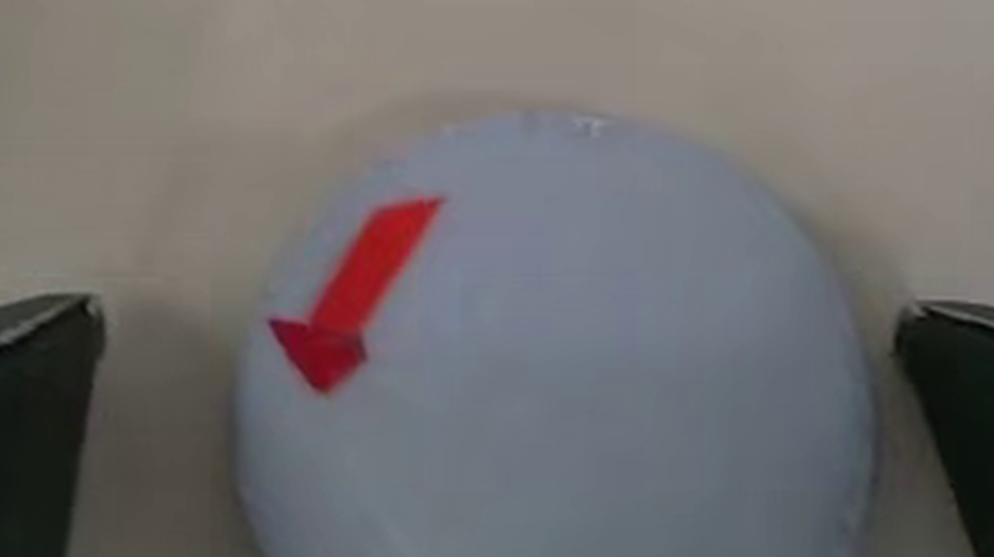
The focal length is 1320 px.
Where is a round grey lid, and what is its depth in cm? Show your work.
Position in the image: (562, 408)
Edge pixels: (238, 430), (872, 430)
Size in the image = 872 - 238 = 634 px
Real size ~ 4.5 cm
Depth = focal length * real size / size in the image = 1320 * 4.5 / 634 = 9.4 cm
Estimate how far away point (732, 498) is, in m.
0.09
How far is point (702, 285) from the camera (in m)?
0.10
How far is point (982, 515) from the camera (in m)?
0.09
